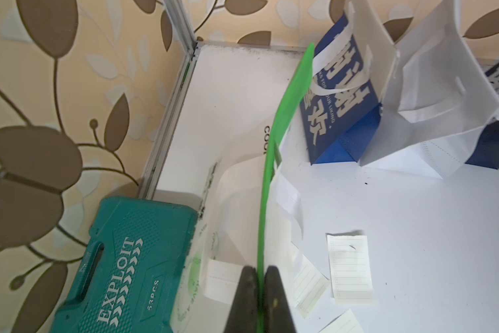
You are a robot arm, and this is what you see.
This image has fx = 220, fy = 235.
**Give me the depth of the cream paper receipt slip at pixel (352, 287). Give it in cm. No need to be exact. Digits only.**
38

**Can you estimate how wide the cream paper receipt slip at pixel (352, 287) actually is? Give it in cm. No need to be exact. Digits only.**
7

